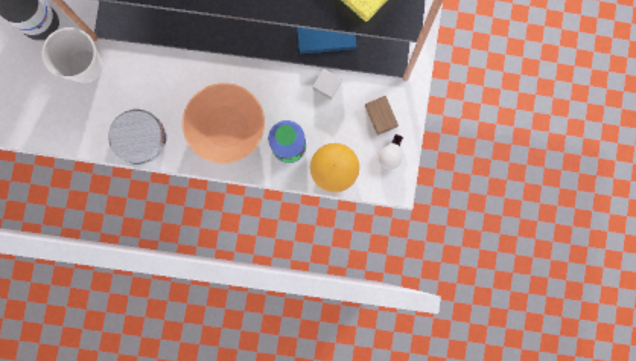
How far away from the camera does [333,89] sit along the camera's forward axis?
1578 millimetres

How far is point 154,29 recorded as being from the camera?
1613mm

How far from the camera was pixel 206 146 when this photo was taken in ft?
5.218

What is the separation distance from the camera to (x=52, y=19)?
1.587 metres

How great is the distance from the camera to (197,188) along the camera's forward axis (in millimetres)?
2472

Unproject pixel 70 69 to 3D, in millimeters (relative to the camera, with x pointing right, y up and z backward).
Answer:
(-391, 178, -1615)

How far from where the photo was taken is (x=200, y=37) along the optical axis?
5.287 feet

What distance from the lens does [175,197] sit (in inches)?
97.27

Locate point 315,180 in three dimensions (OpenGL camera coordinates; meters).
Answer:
(-0.003, 0.000, -1.549)

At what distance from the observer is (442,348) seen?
2.431 meters

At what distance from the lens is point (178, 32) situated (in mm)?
1613
